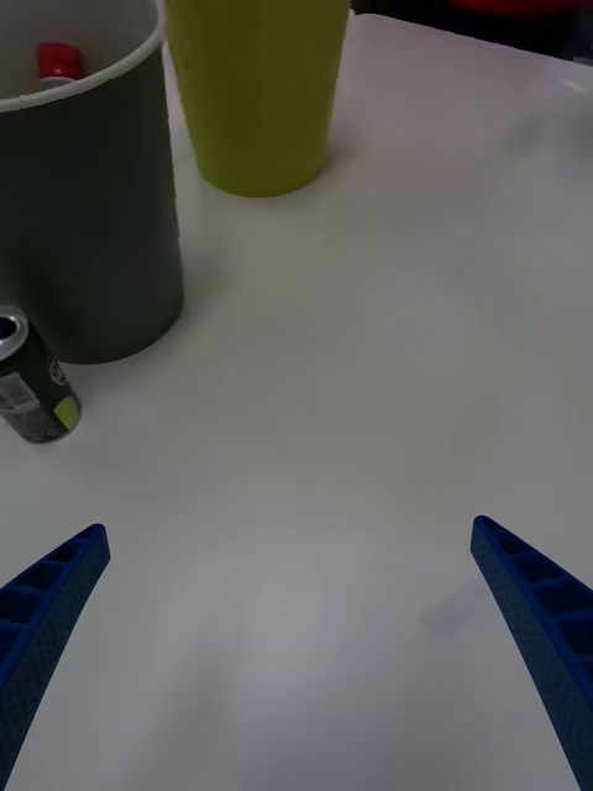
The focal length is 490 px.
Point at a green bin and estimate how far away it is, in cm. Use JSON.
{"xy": [256, 94], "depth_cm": 45.7}
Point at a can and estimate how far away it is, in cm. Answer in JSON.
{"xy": [31, 394], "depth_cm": 33.4}
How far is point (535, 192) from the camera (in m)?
0.58
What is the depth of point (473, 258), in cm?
51.2
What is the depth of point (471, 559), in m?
0.34
